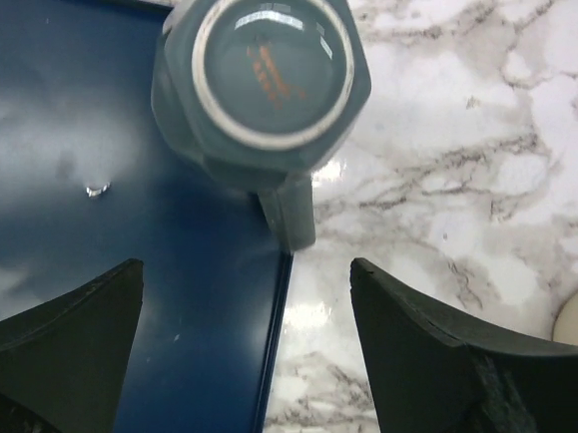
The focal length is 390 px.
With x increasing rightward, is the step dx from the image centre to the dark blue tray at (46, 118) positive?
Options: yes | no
no
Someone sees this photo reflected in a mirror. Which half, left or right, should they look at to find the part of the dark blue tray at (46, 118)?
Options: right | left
right
